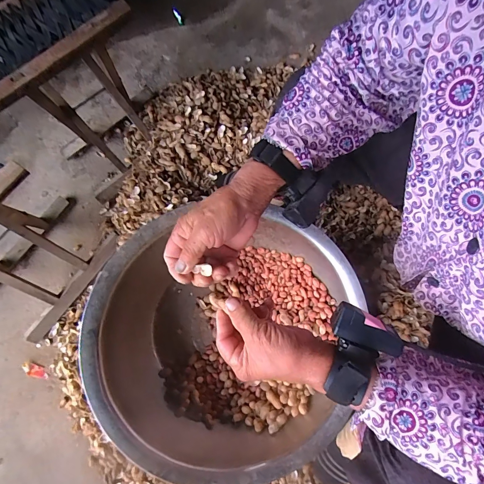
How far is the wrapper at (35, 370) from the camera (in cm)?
73.7
